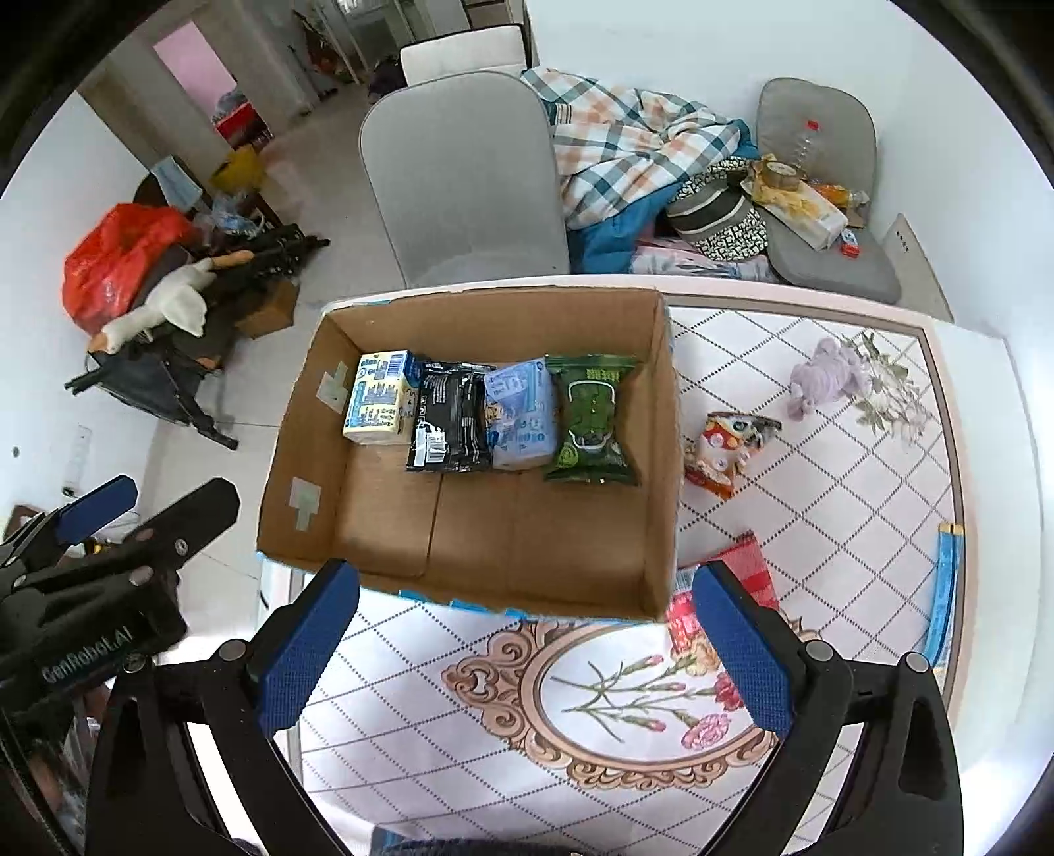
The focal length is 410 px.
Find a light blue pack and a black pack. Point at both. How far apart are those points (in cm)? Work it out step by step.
Light blue pack: at (520, 421), depth ≈ 35.4 cm
Black pack: at (452, 425), depth ≈ 38.7 cm
Offset in the image plane ≈ 6.5 cm
Depth offset = 38.7 - 35.4 = 3.3 cm
Straight-line distance = √(offset in the image plane² + depth offset²) = √(6.5² + 3.3²) = 7.3 cm
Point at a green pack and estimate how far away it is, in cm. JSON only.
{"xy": [593, 418], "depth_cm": 32.8}
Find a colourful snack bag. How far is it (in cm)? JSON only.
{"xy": [728, 441], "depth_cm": 30.9}
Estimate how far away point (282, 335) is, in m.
1.503
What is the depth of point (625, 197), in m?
0.720
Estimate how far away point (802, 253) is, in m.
0.707
